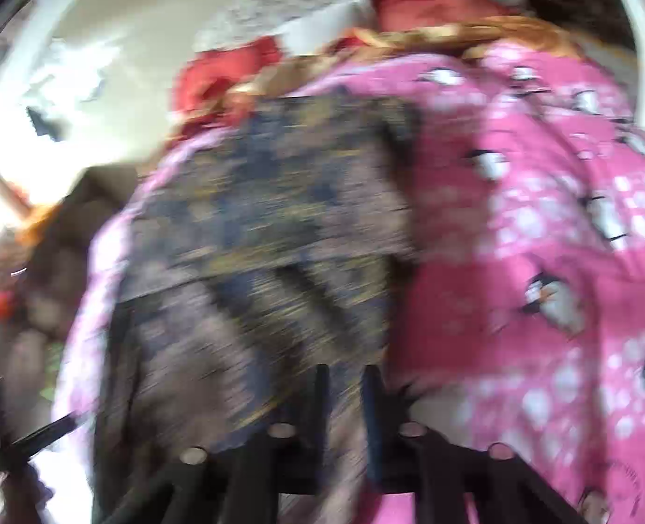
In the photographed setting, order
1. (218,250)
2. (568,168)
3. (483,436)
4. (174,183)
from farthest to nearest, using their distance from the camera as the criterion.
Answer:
1. (174,183)
2. (218,250)
3. (568,168)
4. (483,436)

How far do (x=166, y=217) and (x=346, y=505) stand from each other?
377 millimetres

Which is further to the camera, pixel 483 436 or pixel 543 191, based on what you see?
pixel 543 191

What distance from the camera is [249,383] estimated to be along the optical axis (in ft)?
0.594

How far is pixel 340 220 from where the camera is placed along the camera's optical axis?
0.652 feet

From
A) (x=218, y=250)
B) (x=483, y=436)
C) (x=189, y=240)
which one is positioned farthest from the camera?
(x=189, y=240)

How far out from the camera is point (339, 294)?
0.183m

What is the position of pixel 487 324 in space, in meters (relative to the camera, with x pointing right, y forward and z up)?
(0.097, 0.147, -0.034)

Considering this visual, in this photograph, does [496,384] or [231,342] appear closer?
[496,384]

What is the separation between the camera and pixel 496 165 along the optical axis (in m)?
0.200

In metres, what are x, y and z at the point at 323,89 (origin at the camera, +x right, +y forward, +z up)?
(-0.002, 0.323, 0.222)

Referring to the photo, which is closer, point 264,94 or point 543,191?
point 543,191

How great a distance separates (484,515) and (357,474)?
0.096 m

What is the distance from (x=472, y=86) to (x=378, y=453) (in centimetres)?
32.8

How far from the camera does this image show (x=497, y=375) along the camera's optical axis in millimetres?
128

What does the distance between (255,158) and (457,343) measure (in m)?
0.255

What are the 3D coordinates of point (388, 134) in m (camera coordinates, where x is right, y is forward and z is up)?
(0.050, 0.207, 0.102)

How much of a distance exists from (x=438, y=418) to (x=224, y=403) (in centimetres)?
14.6

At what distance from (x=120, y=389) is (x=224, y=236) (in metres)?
0.208

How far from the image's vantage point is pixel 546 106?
0.668ft

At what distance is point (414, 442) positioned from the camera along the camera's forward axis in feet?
0.208

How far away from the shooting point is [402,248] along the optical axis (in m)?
0.163

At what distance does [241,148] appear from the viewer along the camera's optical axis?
31.1 cm
